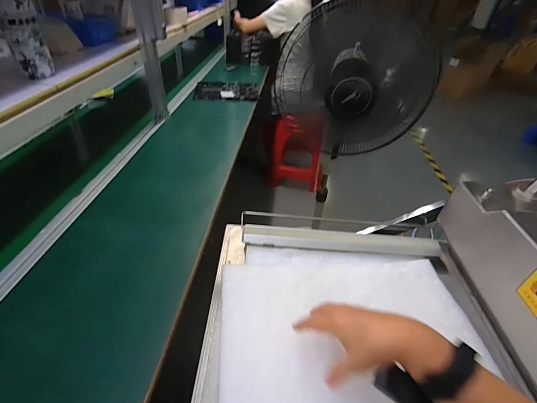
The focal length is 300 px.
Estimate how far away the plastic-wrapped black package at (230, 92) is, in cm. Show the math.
Endpoints: (193, 91), (259, 93)
Actual size: about 28.5 cm
Size in pixels = sqrt((259 - 193)^2 + (93 - 91)^2) = 66 px
Distance = focal length * actual size / size in pixels = 300 * 28.5 / 66 = 129.5 cm
